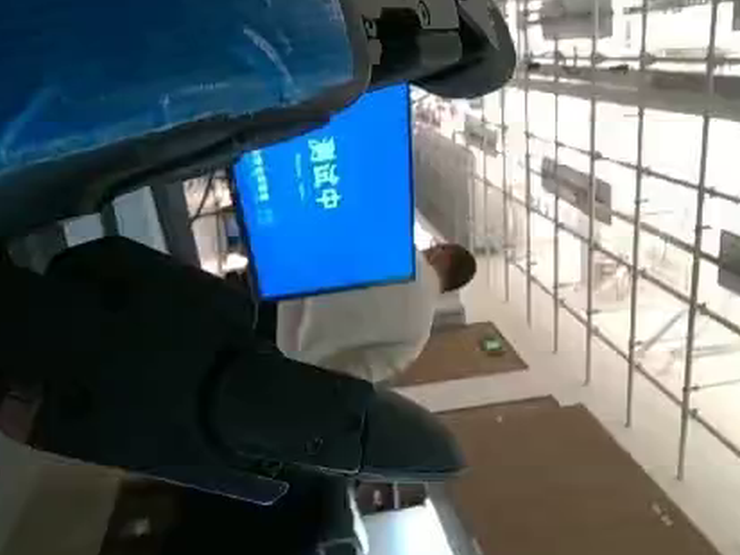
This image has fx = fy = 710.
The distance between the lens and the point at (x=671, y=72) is 11.0 feet.
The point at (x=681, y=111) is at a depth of 10.8 feet.
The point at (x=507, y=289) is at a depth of 17.8 feet.
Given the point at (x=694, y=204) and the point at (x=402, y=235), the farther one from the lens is the point at (x=694, y=204).
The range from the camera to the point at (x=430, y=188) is 18.5 feet.
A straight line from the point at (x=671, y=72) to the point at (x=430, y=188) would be 8.2 feet long.
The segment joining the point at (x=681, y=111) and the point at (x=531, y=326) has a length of 6.9 feet.
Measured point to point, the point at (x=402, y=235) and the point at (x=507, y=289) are 13.4 feet apart.
